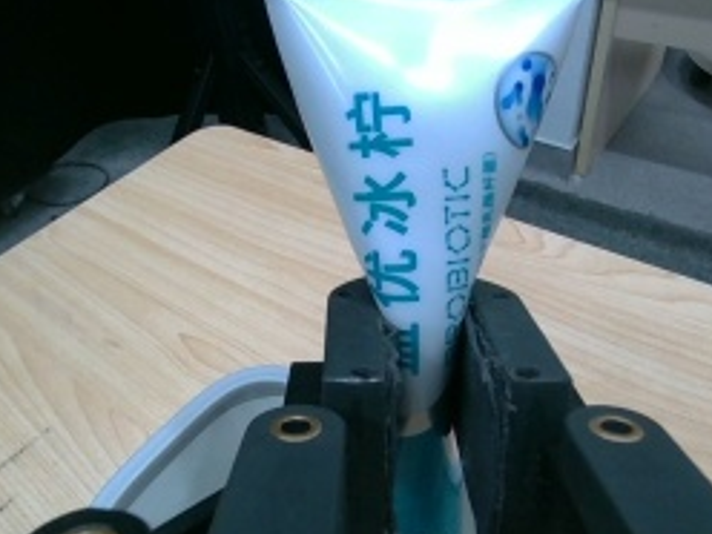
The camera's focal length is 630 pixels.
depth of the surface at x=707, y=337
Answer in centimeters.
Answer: Looks like 31.4 centimeters.
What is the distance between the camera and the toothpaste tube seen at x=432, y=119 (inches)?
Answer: It's roughly 3.0 inches from the lens.
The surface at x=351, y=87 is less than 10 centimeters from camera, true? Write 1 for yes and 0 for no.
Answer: 1
